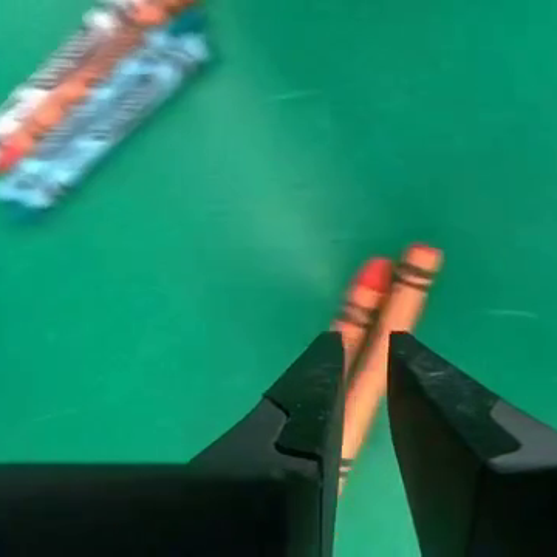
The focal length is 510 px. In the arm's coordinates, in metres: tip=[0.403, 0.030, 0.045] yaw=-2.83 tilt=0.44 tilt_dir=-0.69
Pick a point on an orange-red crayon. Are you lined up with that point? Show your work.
Orange-red crayon: at (420, 263)
Where the gripper would land: (398, 337)
Gap right in the picture ≈ 0.007 m
Gap up in the picture ≈ 0.022 m
Picture right, in the arm's axes = (cos(yaw), sin(yaw)) = (cos(-2.83), sin(-2.83)) = (-0.952, -0.307)
Picture up, in the arm's axes = (-sin(yaw), cos(yaw)) = (0.307, -0.952)
Move = gap right × picture right + gap up × picture up = 0.007 × (-0.952, -0.307) + 0.022 × (0.307, -0.952) = (0.000, -0.023) m
Goal = tip + move = (0.403, 0.030) + (0.000, -0.023) = (0.403, 0.007) m
Distance to move = √(0.000² + (-0.023)²) = 0.023 m
Lined up (within 0.02 m)? 0.023 ≥ 0.02, so no
